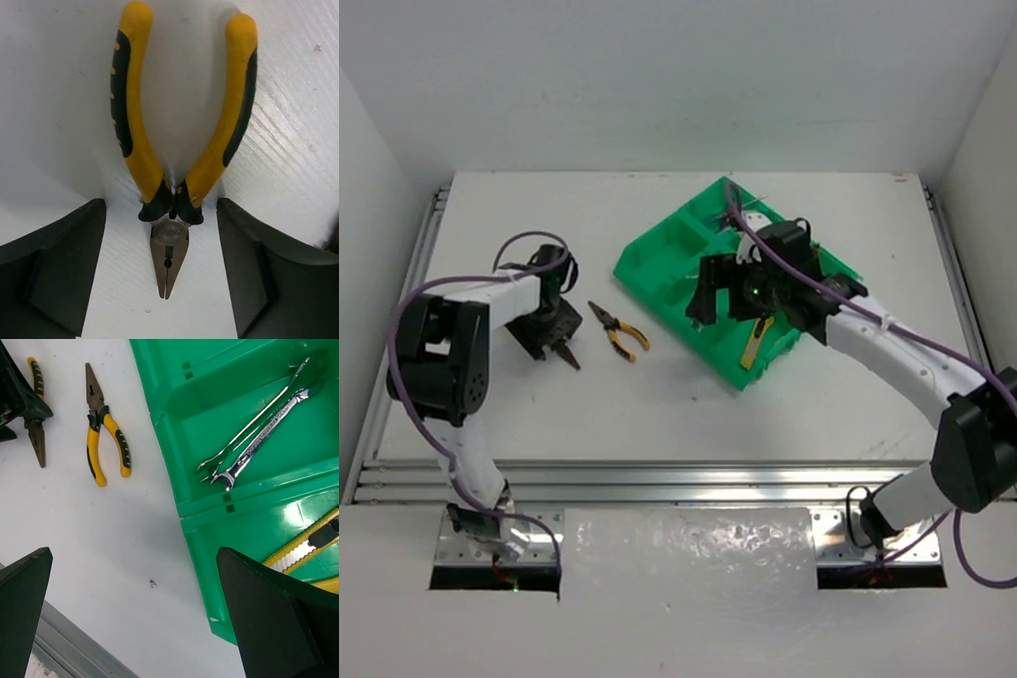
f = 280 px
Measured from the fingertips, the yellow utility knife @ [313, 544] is 20.1 cm away.
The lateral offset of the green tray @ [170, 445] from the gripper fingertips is 3.7 cm right.
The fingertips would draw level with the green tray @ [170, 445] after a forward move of 15.2 cm.
